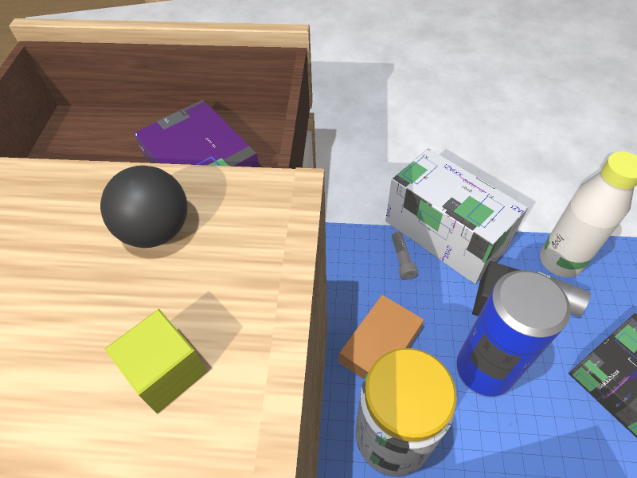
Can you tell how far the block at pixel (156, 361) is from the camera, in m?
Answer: 0.202 metres
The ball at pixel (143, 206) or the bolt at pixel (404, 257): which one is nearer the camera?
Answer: the ball
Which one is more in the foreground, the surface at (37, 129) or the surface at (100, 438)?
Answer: the surface at (100, 438)
